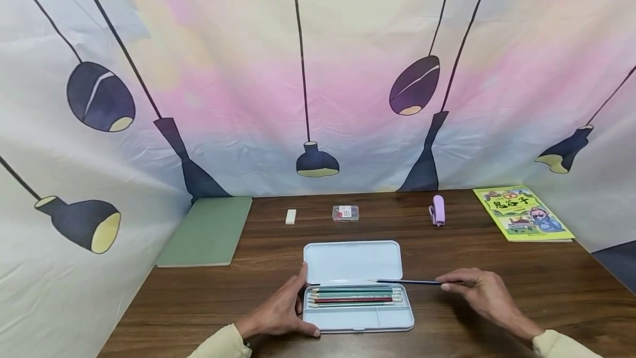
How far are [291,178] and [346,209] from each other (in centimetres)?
17.8

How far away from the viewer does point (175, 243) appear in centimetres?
63.6

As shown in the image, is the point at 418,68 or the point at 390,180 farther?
the point at 390,180

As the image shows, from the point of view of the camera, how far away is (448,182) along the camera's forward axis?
2.358 ft

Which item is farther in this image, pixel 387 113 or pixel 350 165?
pixel 350 165

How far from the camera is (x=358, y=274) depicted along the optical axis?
1.675ft

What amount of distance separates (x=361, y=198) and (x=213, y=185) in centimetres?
43.1

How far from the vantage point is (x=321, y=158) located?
2.045ft

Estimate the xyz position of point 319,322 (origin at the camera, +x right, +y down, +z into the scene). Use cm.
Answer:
(0.2, 28.7, 45.0)

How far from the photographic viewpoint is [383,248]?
0.52 metres

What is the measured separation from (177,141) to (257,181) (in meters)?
0.22

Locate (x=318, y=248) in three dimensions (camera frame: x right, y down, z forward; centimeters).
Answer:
(0.0, 16.3, 53.2)

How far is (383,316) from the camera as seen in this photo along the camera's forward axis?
452 millimetres

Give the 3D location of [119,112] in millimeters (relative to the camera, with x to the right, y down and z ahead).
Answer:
(-382, -141, 494)

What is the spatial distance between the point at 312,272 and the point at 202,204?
435 mm

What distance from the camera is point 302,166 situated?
644 mm

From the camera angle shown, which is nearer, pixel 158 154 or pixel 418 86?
pixel 418 86

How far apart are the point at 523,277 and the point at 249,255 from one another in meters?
0.59

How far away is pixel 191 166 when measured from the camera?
654mm

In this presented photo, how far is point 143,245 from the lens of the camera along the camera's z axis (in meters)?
0.56

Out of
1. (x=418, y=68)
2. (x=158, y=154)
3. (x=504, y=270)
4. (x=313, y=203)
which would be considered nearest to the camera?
(x=418, y=68)

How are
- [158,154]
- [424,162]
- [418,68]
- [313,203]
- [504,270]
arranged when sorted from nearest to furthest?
[418,68]
[504,270]
[158,154]
[424,162]
[313,203]

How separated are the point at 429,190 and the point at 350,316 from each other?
1.591ft
